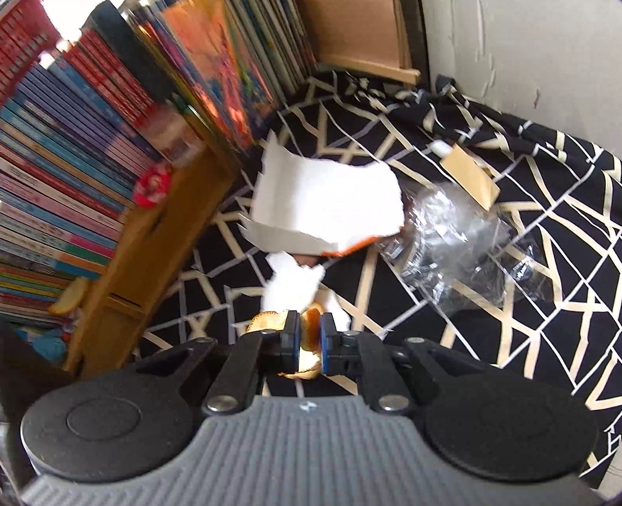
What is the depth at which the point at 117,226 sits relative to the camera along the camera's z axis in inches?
12.24

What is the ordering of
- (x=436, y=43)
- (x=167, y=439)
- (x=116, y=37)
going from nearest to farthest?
(x=167, y=439), (x=116, y=37), (x=436, y=43)

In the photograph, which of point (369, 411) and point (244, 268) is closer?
point (369, 411)

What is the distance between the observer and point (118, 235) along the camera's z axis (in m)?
0.311

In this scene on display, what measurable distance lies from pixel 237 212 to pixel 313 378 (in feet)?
0.724

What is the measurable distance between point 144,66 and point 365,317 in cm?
36.7

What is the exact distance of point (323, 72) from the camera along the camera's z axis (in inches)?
14.76

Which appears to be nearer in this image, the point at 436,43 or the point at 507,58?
the point at 507,58

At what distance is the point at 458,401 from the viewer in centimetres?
4.9

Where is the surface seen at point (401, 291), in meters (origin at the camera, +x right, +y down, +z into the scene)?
(0.085, 0.037, 0.266)

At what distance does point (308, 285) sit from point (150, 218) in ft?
0.676

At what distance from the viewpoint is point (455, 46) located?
0.254 m

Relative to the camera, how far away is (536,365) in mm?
194

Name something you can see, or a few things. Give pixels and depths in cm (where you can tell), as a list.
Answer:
- wooden shelf (154,253): 34.3 cm
- clear crumpled plastic wrapper (451,241)
- black-and-cream cloth (529,312): 21.5 cm
- torn white paper box (324,201): 31.3 cm

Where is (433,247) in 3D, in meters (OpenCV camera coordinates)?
(0.100, -0.004, 0.225)

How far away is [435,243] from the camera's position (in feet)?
0.736

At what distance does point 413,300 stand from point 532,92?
28.8cm

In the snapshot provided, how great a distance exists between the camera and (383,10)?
0.807ft
